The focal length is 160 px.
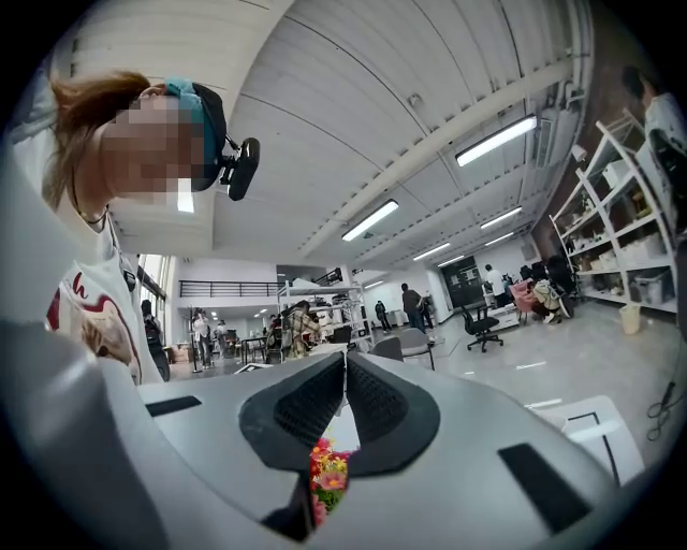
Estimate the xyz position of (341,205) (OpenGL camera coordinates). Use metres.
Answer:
(-0.078, 1.165, -2.682)

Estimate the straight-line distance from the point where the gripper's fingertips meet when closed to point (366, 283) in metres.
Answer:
4.846

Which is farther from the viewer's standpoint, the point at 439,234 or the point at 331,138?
the point at 439,234

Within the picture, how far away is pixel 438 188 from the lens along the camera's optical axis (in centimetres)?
258.1

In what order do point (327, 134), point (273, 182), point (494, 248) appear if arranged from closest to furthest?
point (327, 134), point (273, 182), point (494, 248)

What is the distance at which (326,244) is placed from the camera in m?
3.943

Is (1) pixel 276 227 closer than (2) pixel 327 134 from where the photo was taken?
No

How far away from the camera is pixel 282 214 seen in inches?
100.50

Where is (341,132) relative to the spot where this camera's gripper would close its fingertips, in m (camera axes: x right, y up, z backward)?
(-0.042, 1.590, -1.339)

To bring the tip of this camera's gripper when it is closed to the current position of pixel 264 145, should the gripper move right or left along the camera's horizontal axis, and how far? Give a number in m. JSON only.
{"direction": "left", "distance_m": 0.881}

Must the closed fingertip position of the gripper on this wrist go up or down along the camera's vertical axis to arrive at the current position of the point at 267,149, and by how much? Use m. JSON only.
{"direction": "up", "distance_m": 1.420}

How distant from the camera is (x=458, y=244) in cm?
465.5

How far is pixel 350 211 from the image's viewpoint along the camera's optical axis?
2.592 m

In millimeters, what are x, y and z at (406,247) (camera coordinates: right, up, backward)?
(1807, 761, -4678)

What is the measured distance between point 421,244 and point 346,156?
416.9 cm

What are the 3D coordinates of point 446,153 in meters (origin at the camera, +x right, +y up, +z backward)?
(1.446, 1.740, -1.808)

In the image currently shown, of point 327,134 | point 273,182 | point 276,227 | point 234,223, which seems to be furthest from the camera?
point 276,227

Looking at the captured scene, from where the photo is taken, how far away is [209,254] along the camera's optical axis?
2691 millimetres

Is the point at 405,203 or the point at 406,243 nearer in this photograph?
the point at 405,203

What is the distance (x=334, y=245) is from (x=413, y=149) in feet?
9.085

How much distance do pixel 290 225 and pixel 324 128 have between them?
184.2 cm

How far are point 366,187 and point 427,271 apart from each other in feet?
10.966

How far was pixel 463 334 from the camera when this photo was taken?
3450 mm

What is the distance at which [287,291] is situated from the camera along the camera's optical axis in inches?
114.11

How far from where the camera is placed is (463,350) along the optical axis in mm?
2521

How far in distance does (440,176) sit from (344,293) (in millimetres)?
3313

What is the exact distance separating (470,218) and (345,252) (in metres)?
3.810
